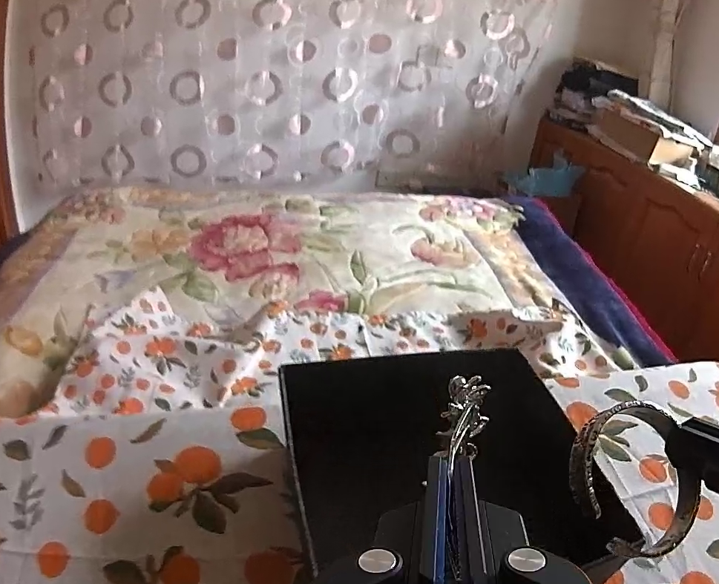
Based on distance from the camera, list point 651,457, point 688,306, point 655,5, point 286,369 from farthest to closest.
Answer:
point 655,5, point 688,306, point 651,457, point 286,369

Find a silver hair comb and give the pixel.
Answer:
(466, 416)

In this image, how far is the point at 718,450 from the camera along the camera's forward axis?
11.8 centimetres

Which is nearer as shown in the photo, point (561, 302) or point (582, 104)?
point (561, 302)

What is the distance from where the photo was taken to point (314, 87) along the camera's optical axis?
1.78 m

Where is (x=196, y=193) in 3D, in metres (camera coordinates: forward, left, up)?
(1.255, 0.480, 0.293)

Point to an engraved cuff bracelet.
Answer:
(629,490)

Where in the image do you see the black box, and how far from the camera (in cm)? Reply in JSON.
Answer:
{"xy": [369, 416], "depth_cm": 22.2}

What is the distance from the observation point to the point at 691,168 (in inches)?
53.86

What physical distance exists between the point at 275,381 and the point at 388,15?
1639 mm

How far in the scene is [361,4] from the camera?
5.288 feet

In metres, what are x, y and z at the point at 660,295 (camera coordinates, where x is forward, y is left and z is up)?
(1.323, -1.021, 0.016)

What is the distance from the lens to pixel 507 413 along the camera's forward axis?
225 millimetres

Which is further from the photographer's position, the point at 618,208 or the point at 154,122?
the point at 154,122

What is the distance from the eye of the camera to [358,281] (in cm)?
91.9

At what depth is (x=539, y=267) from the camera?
1074 mm

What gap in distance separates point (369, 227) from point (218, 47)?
114.8 centimetres

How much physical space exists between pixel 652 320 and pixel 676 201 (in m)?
0.43

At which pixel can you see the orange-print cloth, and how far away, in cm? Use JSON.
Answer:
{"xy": [80, 520], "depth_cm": 18.3}

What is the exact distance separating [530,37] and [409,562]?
2.20 metres

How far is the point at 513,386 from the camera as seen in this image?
0.23m
